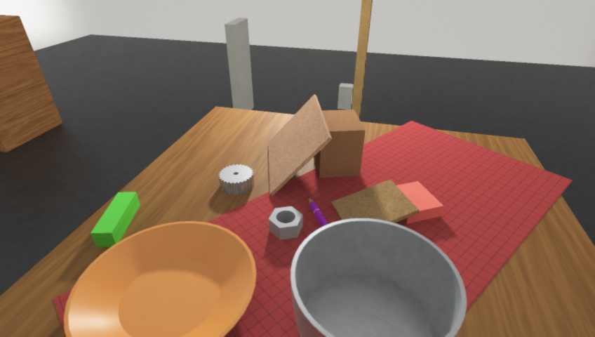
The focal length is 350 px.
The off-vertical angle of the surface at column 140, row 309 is 90 deg.
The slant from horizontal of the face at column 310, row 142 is 47 deg.
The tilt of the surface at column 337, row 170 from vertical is 0 deg.
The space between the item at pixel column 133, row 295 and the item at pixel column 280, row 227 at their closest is 42 millimetres.
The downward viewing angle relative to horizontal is 33 deg.
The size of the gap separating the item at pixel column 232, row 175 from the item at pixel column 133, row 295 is 77 millimetres.
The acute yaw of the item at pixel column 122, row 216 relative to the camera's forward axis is 2 deg.
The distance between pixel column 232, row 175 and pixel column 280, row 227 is 113 millimetres.
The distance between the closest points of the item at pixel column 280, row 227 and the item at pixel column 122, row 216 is 155 millimetres.
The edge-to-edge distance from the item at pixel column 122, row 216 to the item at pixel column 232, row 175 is 95 millimetres.
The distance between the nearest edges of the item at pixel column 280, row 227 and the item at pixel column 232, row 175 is 64 millimetres.
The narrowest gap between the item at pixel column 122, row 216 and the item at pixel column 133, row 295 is 24 millimetres.
